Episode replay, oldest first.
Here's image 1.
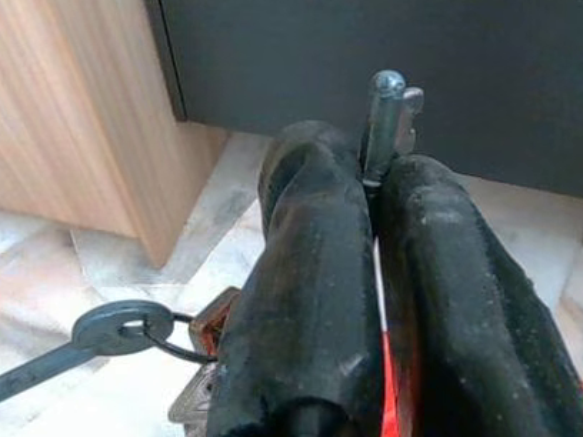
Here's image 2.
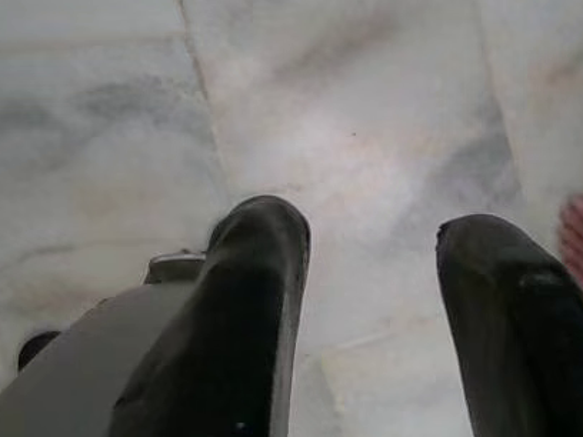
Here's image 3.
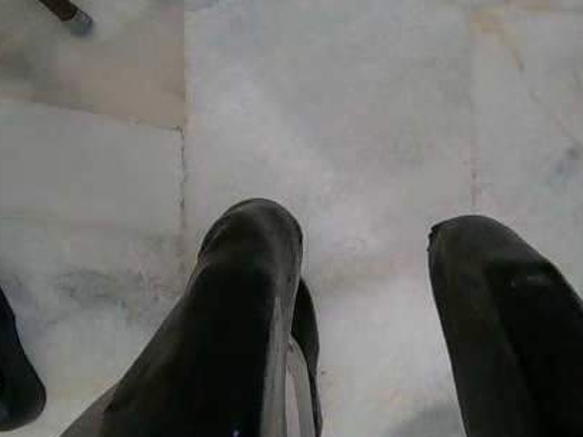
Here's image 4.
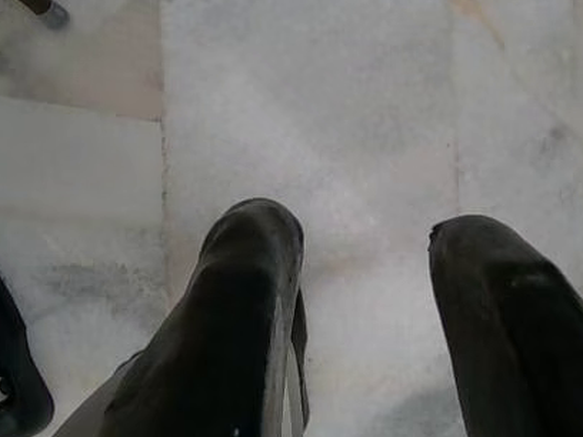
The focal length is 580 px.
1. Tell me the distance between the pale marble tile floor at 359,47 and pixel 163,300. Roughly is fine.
342 millimeters
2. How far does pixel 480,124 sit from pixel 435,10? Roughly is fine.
135 millimeters
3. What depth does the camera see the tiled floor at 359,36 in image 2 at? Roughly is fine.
614 millimeters
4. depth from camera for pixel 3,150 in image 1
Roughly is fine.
850 millimeters
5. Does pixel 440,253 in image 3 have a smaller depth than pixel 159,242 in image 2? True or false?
true
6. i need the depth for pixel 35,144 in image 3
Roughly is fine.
615 millimeters
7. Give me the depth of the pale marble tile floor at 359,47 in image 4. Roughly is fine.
606 millimeters
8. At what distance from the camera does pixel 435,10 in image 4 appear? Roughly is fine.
597 millimeters
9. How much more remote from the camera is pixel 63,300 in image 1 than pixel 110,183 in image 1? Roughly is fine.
157 millimeters
